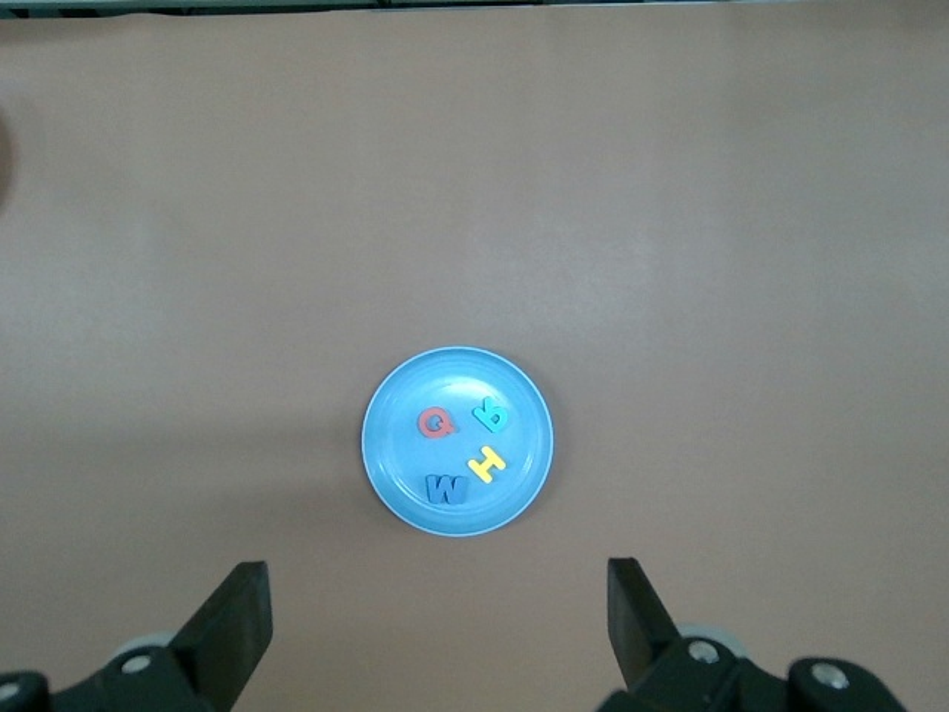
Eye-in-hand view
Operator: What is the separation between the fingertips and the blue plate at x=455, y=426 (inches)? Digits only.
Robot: 17.7
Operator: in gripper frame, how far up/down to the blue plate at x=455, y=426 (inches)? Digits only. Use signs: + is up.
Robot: -2.5
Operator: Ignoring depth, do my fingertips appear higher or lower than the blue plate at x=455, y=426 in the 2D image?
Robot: lower
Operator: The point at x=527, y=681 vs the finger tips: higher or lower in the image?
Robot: lower
